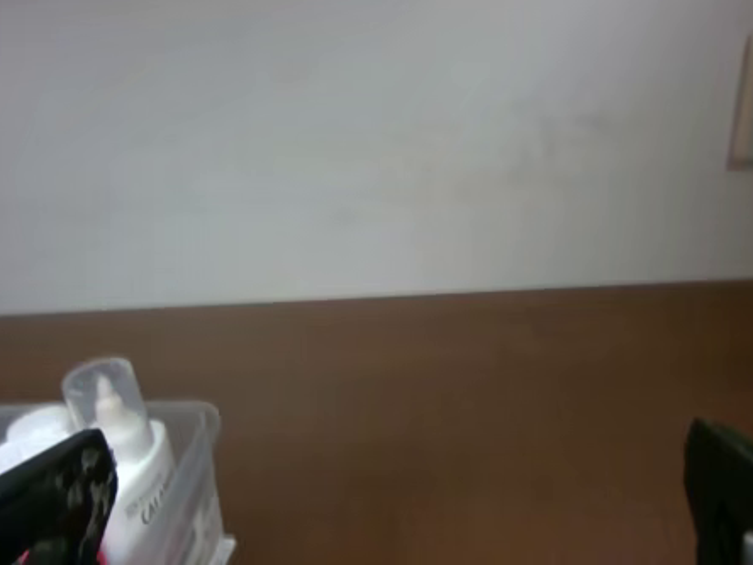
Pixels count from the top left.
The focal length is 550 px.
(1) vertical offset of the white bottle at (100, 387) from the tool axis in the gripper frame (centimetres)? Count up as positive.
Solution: -8.9
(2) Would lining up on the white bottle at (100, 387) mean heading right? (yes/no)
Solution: no
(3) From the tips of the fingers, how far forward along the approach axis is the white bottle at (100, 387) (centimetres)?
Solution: 13.3
